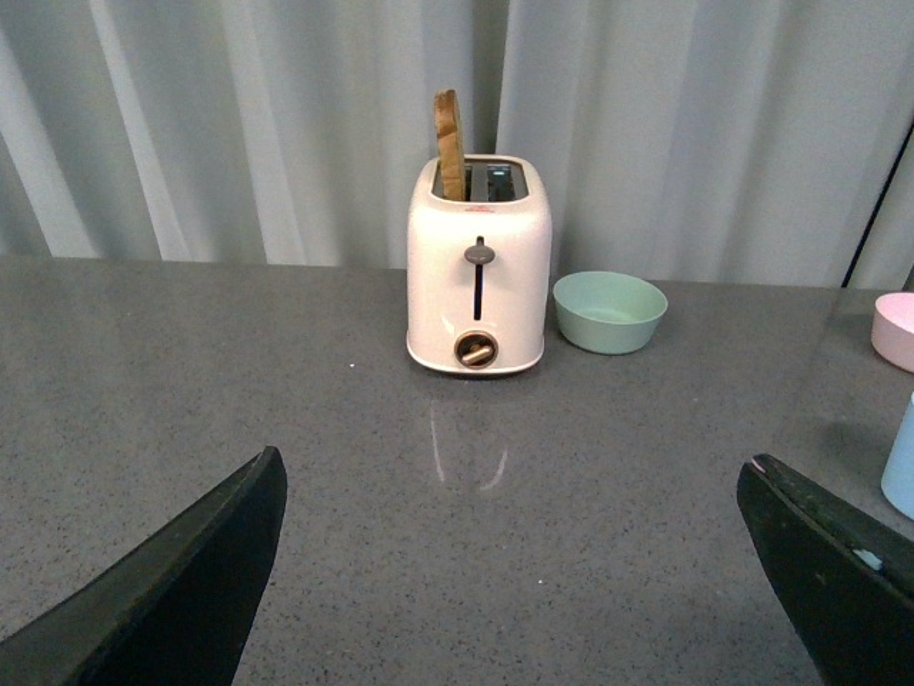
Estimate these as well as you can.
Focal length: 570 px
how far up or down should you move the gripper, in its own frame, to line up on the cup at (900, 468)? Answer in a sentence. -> It's 0.209 m down.
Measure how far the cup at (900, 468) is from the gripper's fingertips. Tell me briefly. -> Estimated at 0.443 m.
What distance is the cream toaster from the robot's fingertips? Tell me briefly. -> Close to 0.358 m.
